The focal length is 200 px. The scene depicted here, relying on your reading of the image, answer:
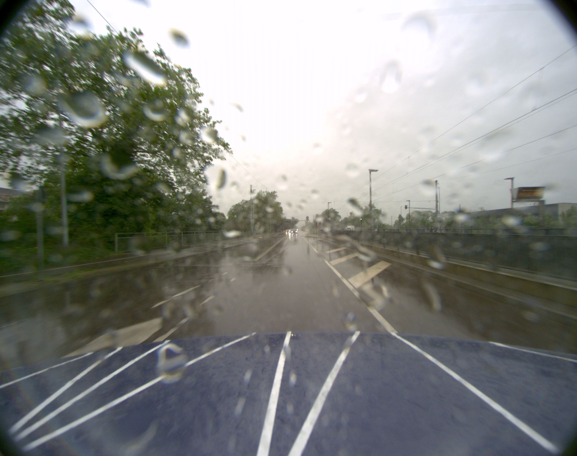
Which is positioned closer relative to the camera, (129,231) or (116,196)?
(116,196)

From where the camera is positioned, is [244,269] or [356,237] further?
[356,237]

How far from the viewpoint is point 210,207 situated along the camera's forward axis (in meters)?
36.3

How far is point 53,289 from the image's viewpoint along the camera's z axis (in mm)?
6039

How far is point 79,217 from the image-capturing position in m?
12.0

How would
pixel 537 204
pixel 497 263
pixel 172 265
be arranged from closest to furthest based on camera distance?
pixel 497 263 < pixel 172 265 < pixel 537 204

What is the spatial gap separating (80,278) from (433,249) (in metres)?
12.1

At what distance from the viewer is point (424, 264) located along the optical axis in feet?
22.5

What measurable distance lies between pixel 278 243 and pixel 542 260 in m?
19.2

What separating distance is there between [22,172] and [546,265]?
22.7 meters

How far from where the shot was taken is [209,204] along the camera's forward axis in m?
40.0

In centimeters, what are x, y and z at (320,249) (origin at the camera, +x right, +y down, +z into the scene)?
(231, 144, 1530)

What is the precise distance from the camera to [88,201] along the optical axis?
12105mm

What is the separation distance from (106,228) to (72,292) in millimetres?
8966

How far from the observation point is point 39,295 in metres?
5.60

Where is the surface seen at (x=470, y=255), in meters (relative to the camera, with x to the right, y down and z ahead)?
(4.63, 0.64, 5.19)

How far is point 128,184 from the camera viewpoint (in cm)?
1317

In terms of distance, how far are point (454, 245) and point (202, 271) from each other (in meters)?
8.95

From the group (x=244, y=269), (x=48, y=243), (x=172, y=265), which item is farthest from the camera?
(x=48, y=243)

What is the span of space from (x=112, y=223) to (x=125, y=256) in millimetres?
2336

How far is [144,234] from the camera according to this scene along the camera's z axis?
14431 millimetres

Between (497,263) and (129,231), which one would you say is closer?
(497,263)

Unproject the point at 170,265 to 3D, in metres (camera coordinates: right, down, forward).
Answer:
(-6.09, 1.80, 10.36)
